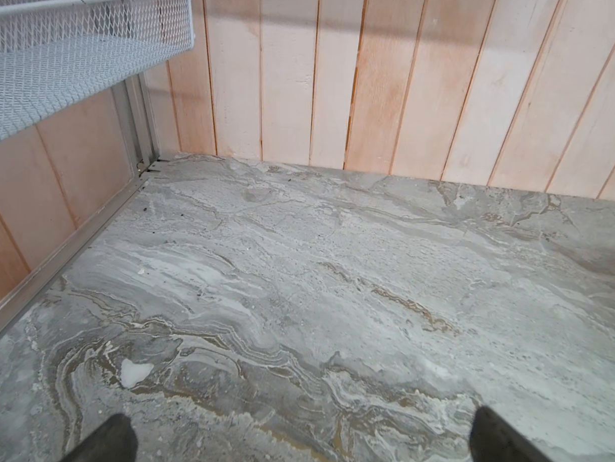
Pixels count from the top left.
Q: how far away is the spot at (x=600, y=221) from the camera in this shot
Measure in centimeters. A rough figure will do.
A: Roughly 38 centimeters
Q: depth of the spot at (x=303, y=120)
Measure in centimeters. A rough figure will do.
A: Roughly 45 centimeters
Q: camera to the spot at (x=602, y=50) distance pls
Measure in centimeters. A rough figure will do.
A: Roughly 38 centimeters
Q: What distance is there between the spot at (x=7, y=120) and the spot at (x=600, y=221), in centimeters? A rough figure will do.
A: Roughly 53 centimeters
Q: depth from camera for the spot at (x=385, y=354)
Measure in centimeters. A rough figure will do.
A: Roughly 24 centimeters
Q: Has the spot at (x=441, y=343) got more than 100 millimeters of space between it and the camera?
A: Yes
